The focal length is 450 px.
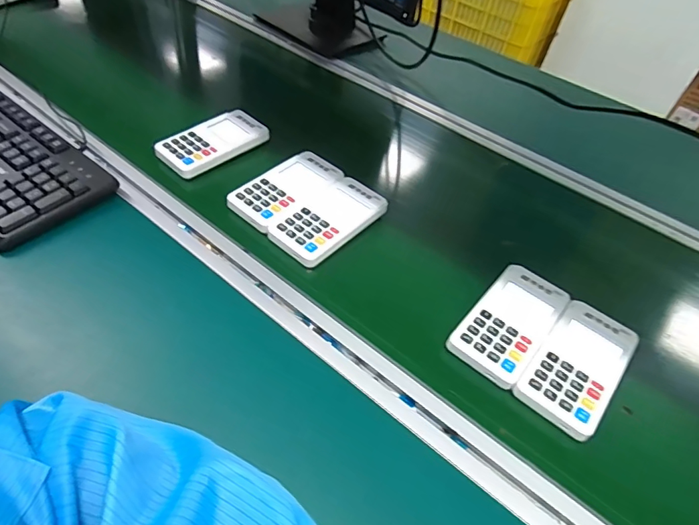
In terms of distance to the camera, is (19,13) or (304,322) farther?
(19,13)

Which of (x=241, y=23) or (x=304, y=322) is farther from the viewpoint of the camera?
(x=241, y=23)

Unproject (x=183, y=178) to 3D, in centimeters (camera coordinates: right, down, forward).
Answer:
(-20.4, -10.3, 55.3)

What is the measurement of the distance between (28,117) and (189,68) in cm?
60.7

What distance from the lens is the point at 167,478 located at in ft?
0.887

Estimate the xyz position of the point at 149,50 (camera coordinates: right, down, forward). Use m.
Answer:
(-0.586, -0.617, 1.329)

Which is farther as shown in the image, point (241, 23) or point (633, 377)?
point (633, 377)

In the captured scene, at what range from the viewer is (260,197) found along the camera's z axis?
52.3cm

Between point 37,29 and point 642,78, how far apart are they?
1640 millimetres

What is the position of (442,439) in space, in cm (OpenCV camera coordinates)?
(7.8, 14.9, 37.4)

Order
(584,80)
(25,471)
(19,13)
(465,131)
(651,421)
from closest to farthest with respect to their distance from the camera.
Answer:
(25,471) → (465,131) → (19,13) → (651,421) → (584,80)

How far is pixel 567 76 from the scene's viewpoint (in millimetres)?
1549

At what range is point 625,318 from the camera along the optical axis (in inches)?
61.33

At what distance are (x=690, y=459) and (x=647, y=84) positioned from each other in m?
1.068

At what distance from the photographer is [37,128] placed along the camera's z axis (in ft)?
1.762

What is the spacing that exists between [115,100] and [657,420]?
1601mm

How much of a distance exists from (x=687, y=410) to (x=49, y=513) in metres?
1.335

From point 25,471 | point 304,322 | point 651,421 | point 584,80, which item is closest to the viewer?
point 25,471

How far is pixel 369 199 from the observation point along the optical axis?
0.540 metres

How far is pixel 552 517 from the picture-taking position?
0.346m

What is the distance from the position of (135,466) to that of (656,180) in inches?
68.90

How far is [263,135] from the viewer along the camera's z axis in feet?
2.011

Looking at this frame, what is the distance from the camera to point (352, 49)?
869 millimetres
